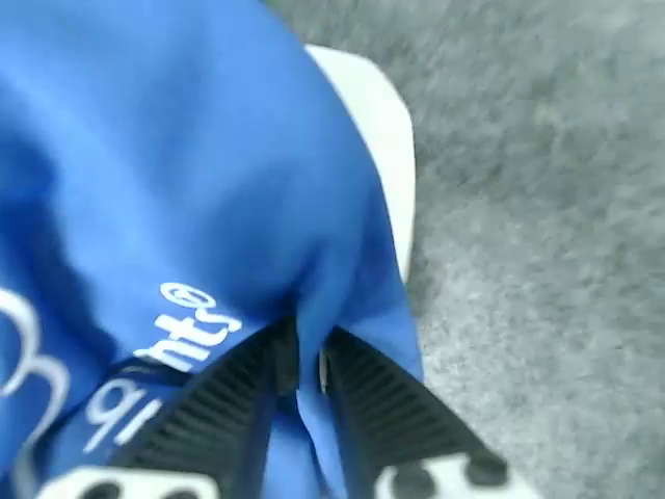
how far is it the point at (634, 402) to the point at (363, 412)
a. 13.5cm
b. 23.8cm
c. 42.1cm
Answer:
a.
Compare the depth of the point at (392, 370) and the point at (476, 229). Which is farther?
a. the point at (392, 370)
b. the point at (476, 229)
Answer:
b.
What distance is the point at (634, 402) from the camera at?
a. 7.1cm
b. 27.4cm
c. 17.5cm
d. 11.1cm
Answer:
c.
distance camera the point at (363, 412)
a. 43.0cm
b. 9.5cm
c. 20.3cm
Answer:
b.
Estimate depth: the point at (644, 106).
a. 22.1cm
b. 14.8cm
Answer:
b.
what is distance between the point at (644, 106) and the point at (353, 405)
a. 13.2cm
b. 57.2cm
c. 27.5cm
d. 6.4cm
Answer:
a.
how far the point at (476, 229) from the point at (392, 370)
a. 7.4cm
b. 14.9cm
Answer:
a.
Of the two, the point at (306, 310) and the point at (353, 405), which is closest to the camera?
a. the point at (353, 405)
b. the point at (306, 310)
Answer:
a.
